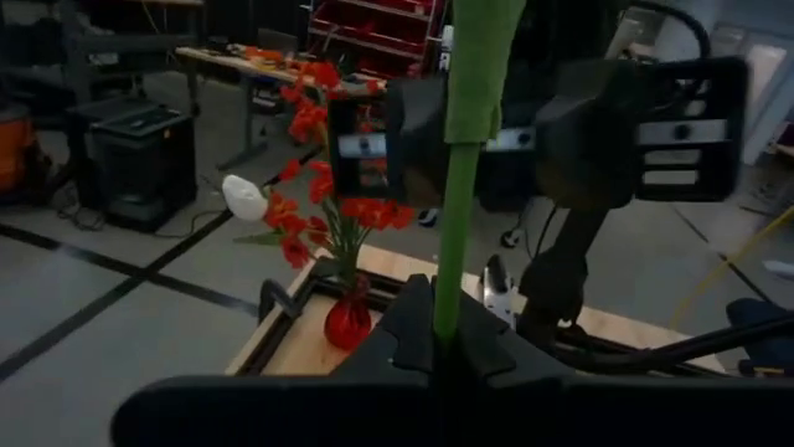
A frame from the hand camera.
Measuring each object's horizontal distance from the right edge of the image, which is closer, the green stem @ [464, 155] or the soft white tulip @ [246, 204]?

the green stem

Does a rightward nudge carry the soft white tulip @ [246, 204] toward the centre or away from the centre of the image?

toward the centre

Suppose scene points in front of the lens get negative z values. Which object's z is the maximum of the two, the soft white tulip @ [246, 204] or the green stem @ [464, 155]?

the green stem

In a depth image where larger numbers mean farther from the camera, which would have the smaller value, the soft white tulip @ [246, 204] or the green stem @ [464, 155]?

the green stem

